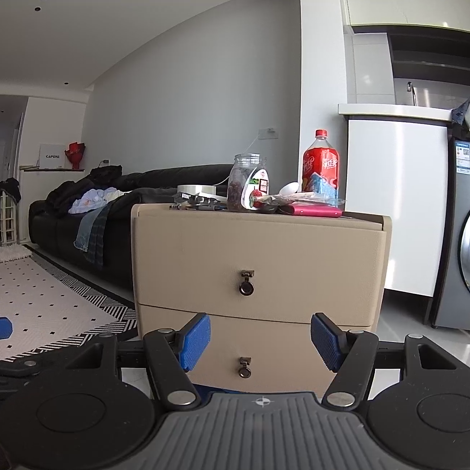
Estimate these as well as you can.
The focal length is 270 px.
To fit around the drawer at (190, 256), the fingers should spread 6.5 inches.
